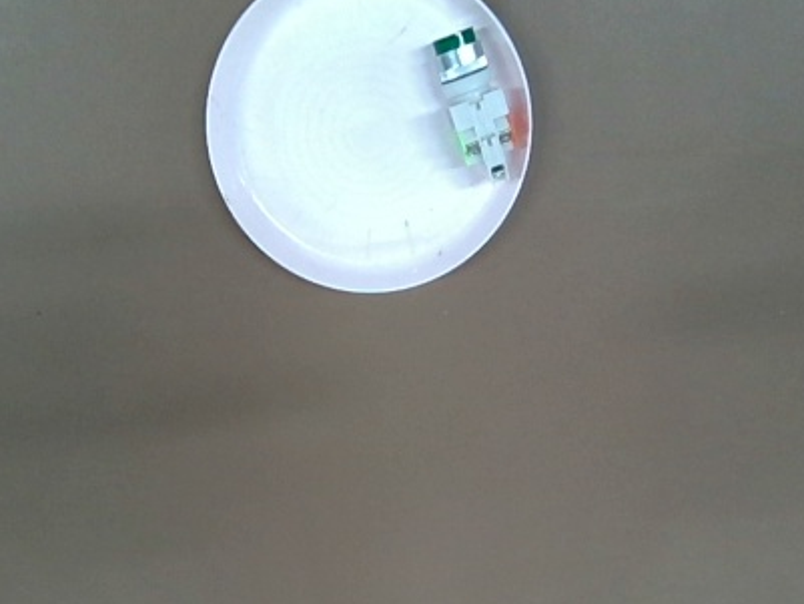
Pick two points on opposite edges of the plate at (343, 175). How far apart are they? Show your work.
Actual size ≈ 18.5 cm
Edges: (207, 123), (530, 123)
Size in pixels = 530 − 207 = 323 px
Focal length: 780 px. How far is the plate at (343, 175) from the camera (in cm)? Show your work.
Depth = focal length × actual size ÷ size in pixels = 780 × 18.5 ÷ 323 = 44.7 cm
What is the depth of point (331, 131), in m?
0.46
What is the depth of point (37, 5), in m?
0.43
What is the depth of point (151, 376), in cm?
51.5
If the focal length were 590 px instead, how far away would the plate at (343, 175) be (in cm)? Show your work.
Depth = focal length × actual size ÷ size in pixels = 590 × 18.5 ÷ 323 = 33.8 cm
